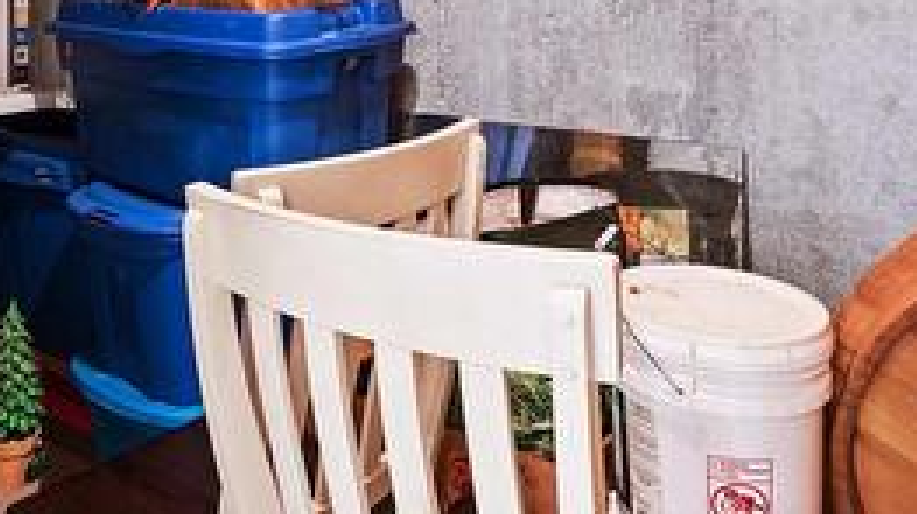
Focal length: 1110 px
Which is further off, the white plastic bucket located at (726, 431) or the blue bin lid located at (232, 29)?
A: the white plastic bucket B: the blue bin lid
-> B: the blue bin lid
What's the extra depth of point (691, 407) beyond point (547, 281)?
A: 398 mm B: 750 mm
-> A: 398 mm
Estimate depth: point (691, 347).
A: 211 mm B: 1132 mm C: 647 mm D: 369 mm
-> B: 1132 mm
